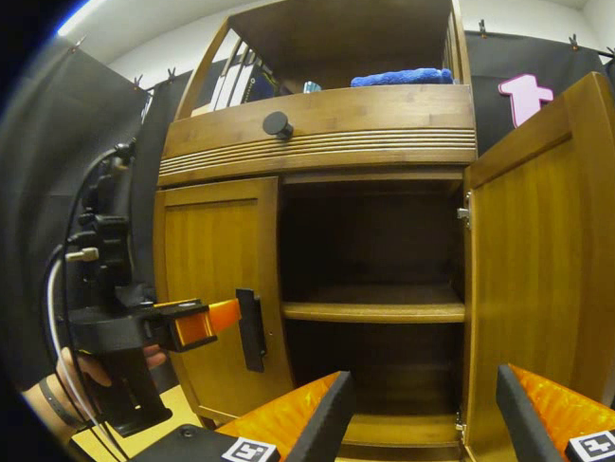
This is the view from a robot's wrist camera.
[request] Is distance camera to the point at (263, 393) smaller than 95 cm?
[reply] Yes.
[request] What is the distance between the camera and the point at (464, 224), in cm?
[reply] 38.8 cm or so.
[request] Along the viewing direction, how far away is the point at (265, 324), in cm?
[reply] 47.5 cm, roughly.
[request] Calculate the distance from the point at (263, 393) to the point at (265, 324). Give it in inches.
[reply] They're about 6.2 in apart.
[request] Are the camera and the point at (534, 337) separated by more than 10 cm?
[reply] Yes.
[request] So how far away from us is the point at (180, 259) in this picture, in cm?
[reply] Roughly 53.4 cm.
